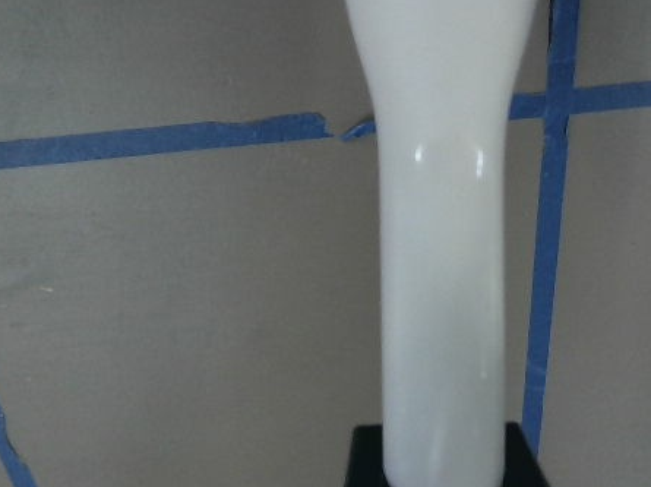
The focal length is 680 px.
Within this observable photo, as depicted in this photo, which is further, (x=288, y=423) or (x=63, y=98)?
(x=288, y=423)

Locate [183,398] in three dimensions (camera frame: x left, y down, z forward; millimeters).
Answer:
(61, 67, 304)

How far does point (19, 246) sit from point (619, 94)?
225mm

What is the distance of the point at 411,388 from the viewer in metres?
0.126

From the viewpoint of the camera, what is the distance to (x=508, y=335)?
0.954 feet

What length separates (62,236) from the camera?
0.258 meters

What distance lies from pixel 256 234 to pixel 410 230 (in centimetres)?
14.2

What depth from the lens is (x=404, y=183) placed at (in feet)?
0.406

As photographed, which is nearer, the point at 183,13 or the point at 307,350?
the point at 183,13

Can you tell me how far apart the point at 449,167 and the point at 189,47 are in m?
0.131

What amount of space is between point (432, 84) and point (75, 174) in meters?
0.164

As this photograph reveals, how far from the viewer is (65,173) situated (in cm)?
24.5

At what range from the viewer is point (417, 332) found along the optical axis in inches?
4.90

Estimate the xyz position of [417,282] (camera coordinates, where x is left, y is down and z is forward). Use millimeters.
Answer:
(-17, 7, 124)

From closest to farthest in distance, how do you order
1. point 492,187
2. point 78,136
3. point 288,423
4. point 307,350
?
point 492,187 < point 78,136 < point 307,350 < point 288,423

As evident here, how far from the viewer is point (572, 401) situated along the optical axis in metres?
0.313

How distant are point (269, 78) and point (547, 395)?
0.194m

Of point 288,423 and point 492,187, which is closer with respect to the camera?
point 492,187

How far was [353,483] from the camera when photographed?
13.2 centimetres

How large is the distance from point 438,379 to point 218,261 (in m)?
0.156

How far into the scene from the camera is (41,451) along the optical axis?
31.7 cm

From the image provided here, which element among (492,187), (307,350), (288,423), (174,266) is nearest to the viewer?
(492,187)

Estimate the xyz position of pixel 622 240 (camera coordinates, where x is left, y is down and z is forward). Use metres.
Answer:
(-0.120, -0.001, 0.266)
